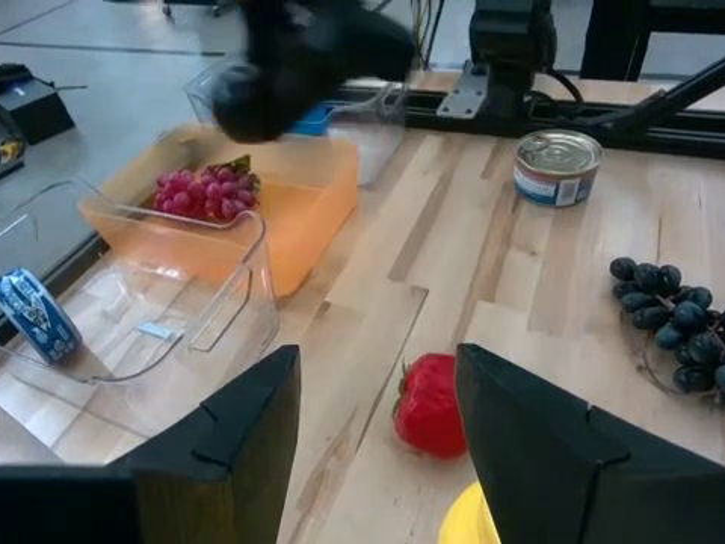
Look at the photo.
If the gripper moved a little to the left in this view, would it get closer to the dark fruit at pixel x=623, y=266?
no

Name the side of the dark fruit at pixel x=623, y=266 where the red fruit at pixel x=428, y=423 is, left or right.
left

